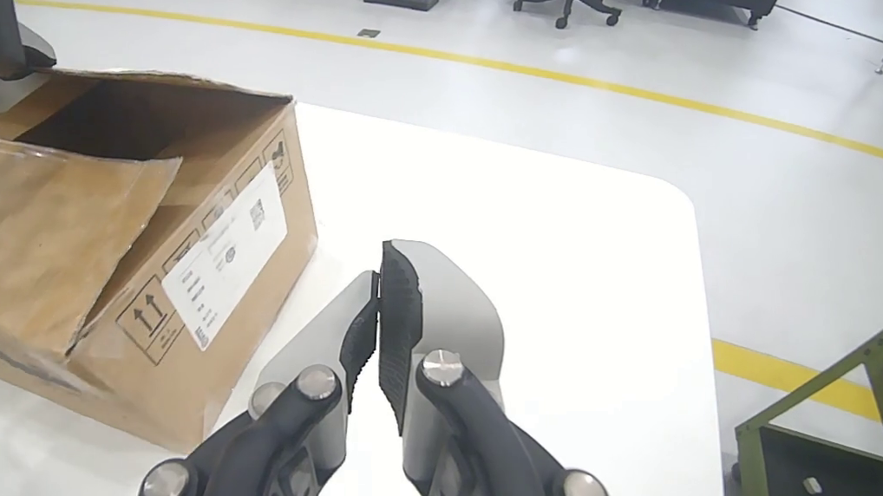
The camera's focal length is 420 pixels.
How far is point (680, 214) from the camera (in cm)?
48.2
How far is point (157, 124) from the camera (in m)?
0.329
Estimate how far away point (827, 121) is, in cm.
181.5
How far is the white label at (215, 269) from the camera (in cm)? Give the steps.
Real size ≈ 12.3 cm
Endpoints: (182, 318), (276, 183)
Size in pixels = √((276 - 182)² + (318 - 183)²) = 165 px
Depth = focal length × real size / size in pixels = 420 × 12.3 / 165 = 31.3 cm
